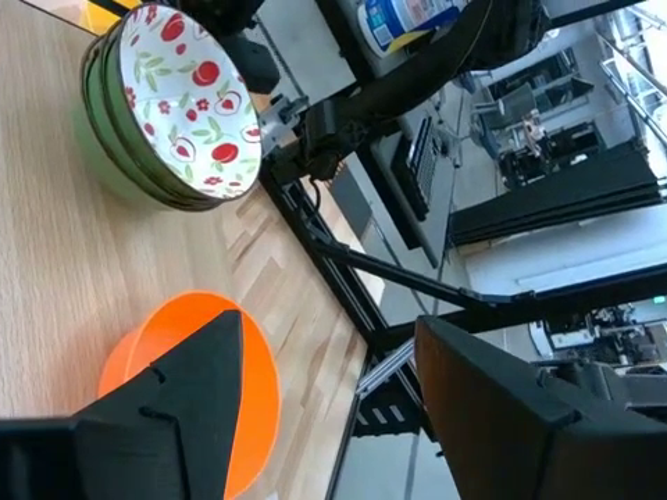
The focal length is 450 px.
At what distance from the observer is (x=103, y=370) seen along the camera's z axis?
0.835 ft

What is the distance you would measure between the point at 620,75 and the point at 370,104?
14.638 feet

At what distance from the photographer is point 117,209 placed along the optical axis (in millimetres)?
299

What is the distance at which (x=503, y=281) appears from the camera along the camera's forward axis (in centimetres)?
457.1

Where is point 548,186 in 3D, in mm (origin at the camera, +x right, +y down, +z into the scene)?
(1970, -584, 4333)

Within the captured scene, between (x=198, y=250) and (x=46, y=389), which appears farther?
(x=198, y=250)

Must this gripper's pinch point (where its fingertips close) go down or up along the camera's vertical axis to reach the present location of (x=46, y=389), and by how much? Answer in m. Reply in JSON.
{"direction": "down", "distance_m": 0.054}

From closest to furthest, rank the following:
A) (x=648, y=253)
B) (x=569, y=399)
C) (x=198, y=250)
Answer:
(x=569, y=399), (x=198, y=250), (x=648, y=253)

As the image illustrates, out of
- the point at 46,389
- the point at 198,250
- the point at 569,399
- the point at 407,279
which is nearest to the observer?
the point at 569,399

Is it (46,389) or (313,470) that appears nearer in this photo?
(46,389)

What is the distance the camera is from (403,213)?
3.428 feet

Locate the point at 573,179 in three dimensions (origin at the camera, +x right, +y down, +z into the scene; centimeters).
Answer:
(213.0, -62.7, 420.9)

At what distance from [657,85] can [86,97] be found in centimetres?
490.6

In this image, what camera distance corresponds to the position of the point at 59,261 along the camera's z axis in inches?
9.88

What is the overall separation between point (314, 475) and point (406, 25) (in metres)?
0.80

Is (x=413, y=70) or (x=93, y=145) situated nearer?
(x=93, y=145)

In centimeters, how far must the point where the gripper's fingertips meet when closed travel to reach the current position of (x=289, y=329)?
57.5

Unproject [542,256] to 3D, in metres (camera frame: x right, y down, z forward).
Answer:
(1.963, 0.061, 4.426)

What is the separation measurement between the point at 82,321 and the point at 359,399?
605 millimetres

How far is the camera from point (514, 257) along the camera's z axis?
4563 millimetres

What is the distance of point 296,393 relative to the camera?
0.64 metres

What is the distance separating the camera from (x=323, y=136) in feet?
2.09

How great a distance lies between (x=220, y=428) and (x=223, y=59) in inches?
10.76

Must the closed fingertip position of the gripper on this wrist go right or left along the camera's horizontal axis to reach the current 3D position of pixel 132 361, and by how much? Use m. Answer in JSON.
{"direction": "left", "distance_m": 0.114}

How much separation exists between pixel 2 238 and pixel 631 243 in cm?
462.0

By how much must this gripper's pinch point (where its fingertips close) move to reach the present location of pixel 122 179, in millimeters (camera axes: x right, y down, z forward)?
(-119, -60, 134)

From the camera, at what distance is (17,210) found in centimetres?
23.8
